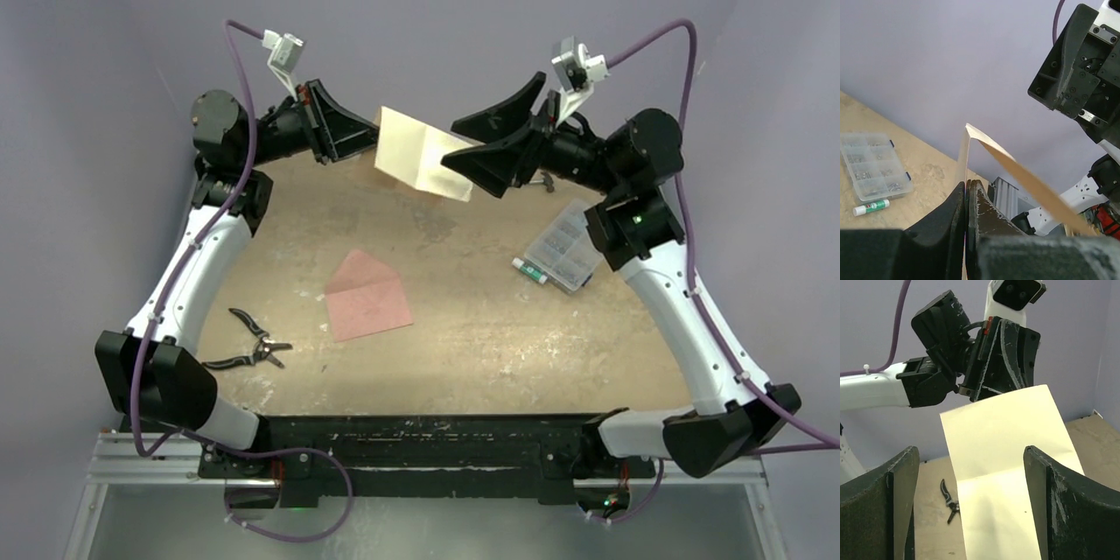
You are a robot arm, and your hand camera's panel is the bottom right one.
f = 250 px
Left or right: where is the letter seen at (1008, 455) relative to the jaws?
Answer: right
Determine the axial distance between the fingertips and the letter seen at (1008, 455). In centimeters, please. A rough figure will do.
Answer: 5 cm
